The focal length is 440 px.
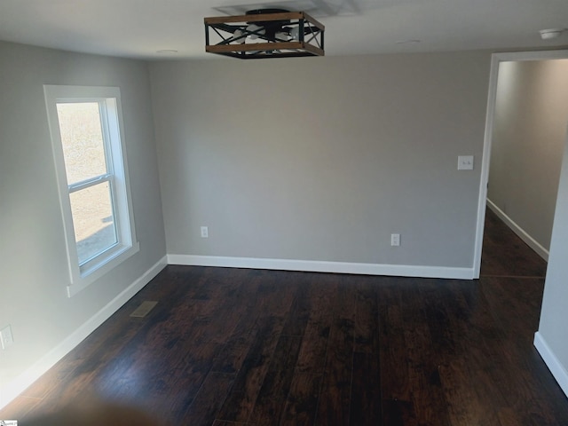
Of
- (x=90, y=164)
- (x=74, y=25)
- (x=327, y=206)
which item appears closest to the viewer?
(x=74, y=25)

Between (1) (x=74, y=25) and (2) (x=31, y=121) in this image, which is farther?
(2) (x=31, y=121)

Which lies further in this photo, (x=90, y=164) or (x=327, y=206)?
(x=327, y=206)

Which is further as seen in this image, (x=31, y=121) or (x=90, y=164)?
(x=90, y=164)

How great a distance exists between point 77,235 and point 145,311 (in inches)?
34.7

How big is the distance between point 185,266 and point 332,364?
2.33 m

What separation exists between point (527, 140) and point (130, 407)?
505 centimetres

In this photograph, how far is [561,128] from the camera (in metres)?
4.36

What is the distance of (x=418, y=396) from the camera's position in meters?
2.71

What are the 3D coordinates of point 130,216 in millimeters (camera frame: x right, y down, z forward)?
(-1430, 37, 4086)

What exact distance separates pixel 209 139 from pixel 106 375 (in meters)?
2.40

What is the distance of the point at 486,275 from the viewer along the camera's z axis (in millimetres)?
4410

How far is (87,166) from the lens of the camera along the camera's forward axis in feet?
11.8

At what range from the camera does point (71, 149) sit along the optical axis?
3.38 m

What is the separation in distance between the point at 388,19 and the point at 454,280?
3022 millimetres

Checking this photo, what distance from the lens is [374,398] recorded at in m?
2.70

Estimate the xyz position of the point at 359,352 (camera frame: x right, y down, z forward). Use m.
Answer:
(0.55, 1.01, 3.17)

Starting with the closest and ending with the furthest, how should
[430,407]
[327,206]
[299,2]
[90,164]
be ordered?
[299,2] < [430,407] < [90,164] < [327,206]

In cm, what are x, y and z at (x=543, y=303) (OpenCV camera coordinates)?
(182, 64, 307)

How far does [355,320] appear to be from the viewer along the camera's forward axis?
362 cm

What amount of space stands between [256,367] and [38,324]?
4.95 ft

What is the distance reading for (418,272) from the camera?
4418mm

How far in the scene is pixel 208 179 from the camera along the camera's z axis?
179 inches
